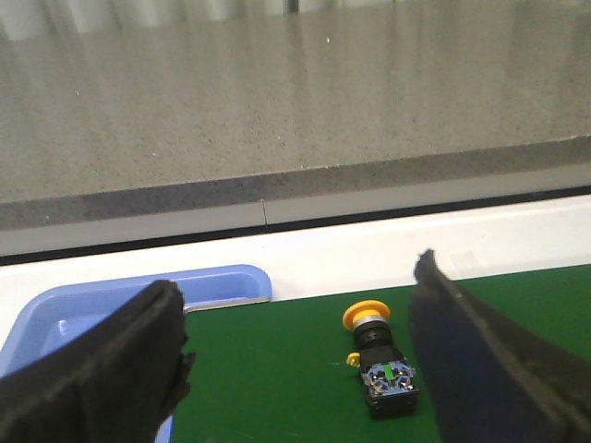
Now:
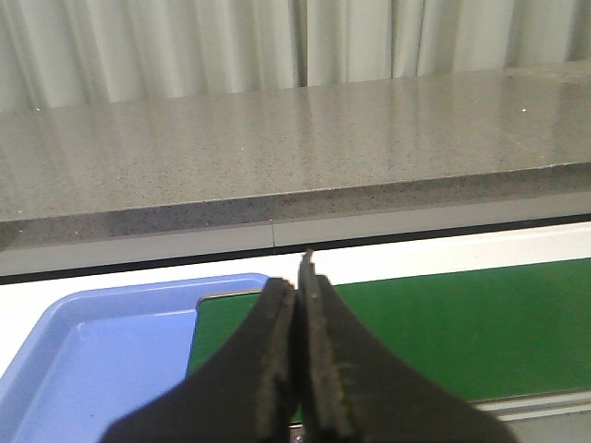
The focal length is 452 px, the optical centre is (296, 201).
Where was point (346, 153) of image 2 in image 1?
[344, 114]
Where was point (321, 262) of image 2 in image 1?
[315, 246]
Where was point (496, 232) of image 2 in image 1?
[504, 205]
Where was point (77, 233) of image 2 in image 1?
[48, 217]
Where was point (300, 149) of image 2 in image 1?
[293, 108]
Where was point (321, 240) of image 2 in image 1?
[316, 217]
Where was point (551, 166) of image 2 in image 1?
[573, 138]
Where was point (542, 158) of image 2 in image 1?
[562, 126]
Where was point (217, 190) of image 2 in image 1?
[201, 167]
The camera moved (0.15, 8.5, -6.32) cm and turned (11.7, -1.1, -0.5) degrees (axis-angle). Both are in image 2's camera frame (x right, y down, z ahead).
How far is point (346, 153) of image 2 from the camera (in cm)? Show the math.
Match in image 1: (344, 114)
Lens distortion: small
With the camera's turn undone = (344, 114) rotated by (-11.7, 1.1, 0.5) degrees = (352, 208)
Disparity in y = 208 - 153 = 55 px
Pixels from centre = 208 - 201 = 7 px
Depth = (focal length · move down - pixels from centre · move ahead) / disparity = (452 · 8.5 - 7 · (-6.32)) / 55 = (3842 - (-44.24)) / 55 = 3886.24 / 55 = 70.7 cm
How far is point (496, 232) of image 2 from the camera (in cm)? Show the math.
Match in image 1: (504, 205)
Lens distortion: small
With the camera's turn undone = (504, 205) rotated by (-11.7, 1.1, 0.5) degrees = (519, 301)
Disparity in y = 301 - 232 = 69 px
Pixels from centre = 301 - 201 = 100 px
Depth = (focal length · move down - pixels from centre · move ahead) / disparity = (452 · 8.5 - 100 · (-6.32)) / 69 = (3842 - (-632)) / 69 = 4474 / 69 = 64.8 cm
